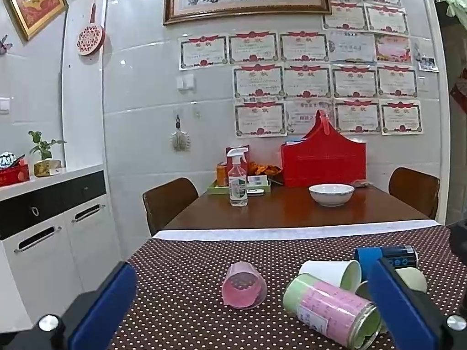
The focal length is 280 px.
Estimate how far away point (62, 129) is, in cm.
159.8
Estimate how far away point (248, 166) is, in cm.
147.9
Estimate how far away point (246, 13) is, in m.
1.406
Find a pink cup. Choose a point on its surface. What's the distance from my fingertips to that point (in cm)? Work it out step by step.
Where the fingertips would meet: at (250, 256), depth ≈ 13.1 cm
Pink cup: at (244, 284), depth ≈ 44.0 cm
Ahead = object depth − fingertip depth = 44.0 − 13.1 = 30.9 cm
Right of the fingertips ≈ -1.0 cm
Down from the fingertips ≈ 13.1 cm
Distance = √(ahead² + right² + down²) = √(30.9² + (-1.0)² + 13.1²) = 33.6 cm
